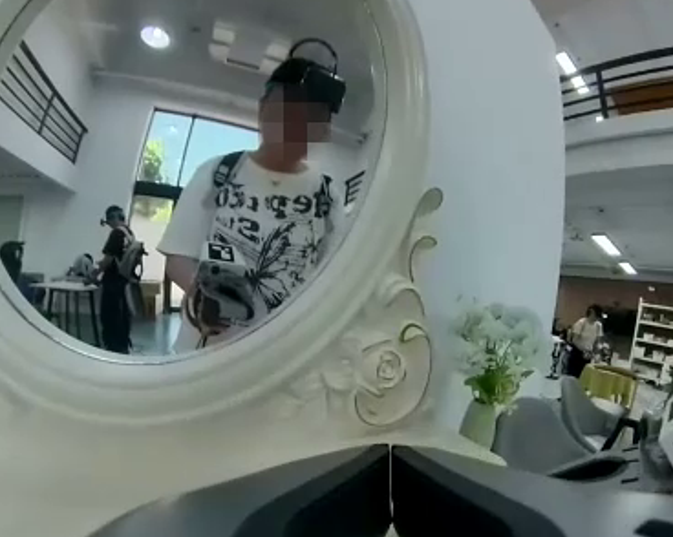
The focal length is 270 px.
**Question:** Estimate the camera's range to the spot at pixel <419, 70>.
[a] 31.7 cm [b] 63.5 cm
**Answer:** a

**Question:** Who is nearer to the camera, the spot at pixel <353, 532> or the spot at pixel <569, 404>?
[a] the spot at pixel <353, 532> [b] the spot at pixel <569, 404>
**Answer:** a

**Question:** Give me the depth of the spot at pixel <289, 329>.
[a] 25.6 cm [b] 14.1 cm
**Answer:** a

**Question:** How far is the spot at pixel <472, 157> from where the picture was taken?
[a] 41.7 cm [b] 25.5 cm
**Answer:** a

